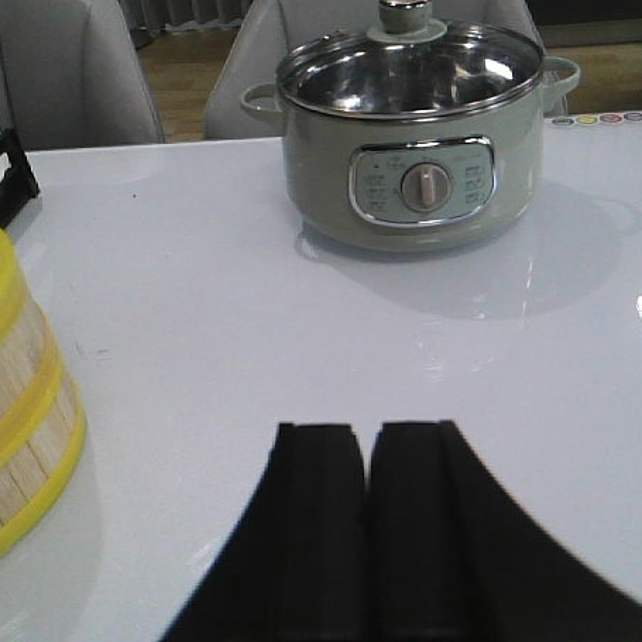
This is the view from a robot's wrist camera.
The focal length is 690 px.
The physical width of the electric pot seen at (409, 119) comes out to 9.8in.
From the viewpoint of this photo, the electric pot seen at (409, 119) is 20.9in away.
